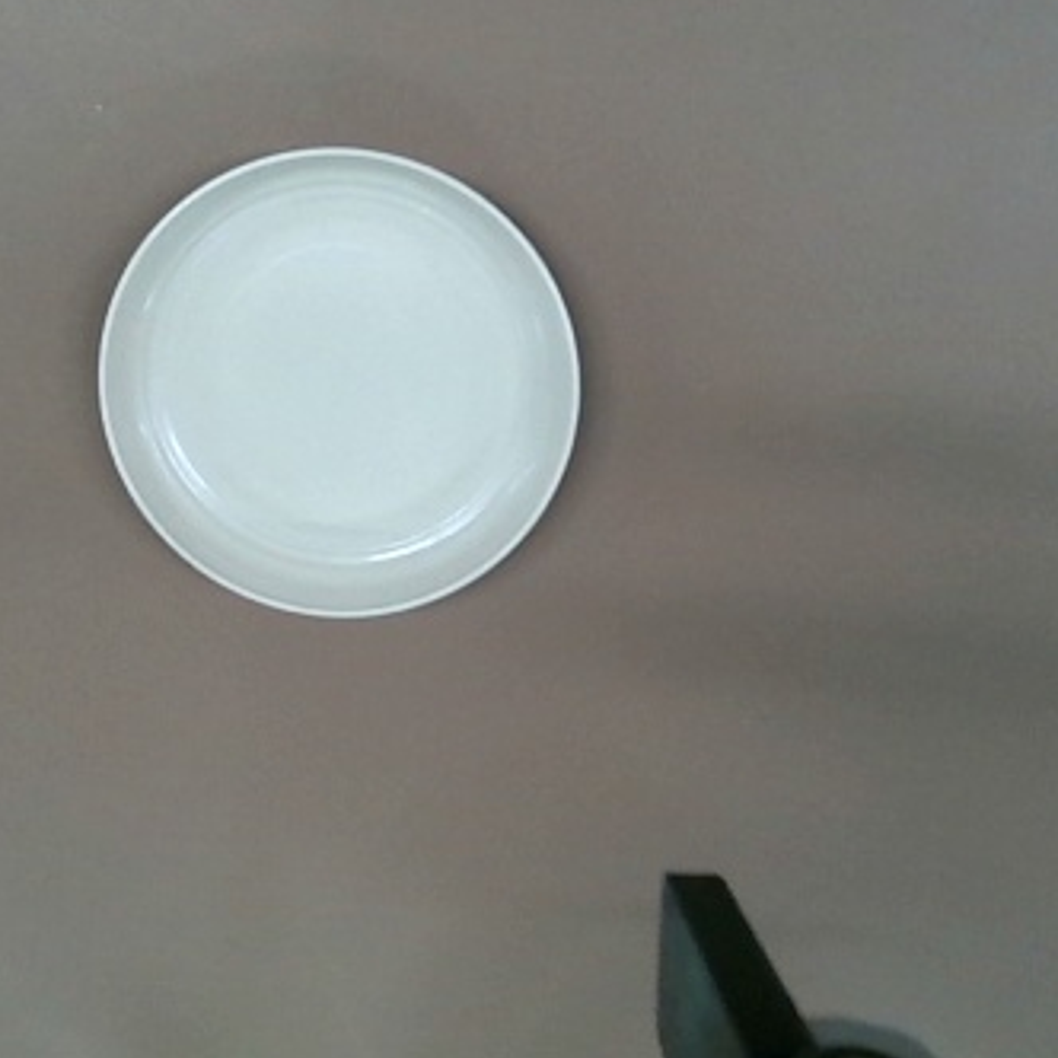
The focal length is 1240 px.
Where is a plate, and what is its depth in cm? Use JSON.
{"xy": [336, 352], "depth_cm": 52.6}
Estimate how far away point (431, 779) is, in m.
0.586
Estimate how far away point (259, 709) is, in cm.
58.2
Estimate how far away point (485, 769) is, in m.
0.583
